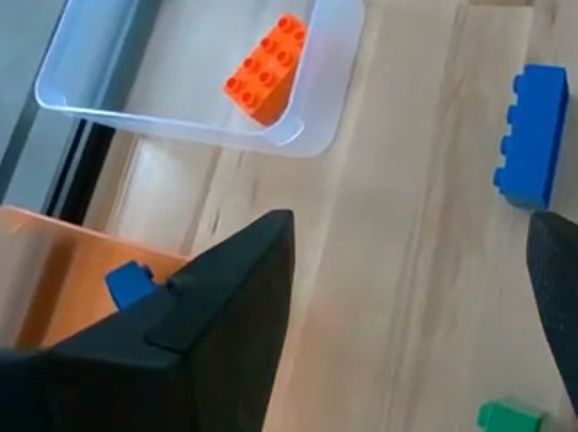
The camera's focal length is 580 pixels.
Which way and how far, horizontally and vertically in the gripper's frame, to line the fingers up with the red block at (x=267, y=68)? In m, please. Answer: Left by 0.072 metres, then down by 0.023 metres
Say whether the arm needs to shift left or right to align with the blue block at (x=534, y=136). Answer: Right
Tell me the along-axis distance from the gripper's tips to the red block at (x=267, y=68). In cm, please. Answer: About 24.6 centimetres
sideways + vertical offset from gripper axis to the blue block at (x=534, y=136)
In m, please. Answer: Right by 0.066 metres, then down by 0.034 metres
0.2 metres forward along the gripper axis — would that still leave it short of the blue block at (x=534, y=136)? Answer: No
